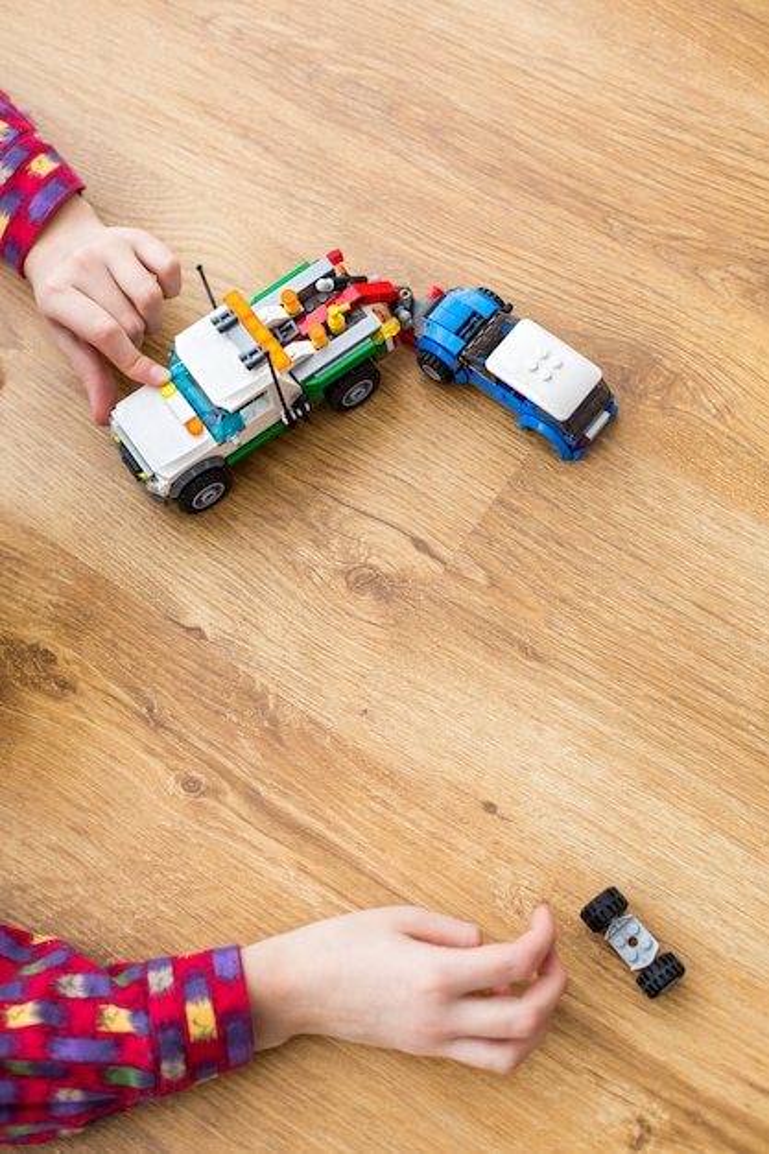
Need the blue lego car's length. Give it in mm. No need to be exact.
95 mm, roughly.
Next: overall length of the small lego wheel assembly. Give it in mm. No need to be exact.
It's 46 mm long.
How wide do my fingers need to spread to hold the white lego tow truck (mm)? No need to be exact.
About 58 mm across.
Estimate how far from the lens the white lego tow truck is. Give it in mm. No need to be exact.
Roughly 709 mm from the viewpoint.
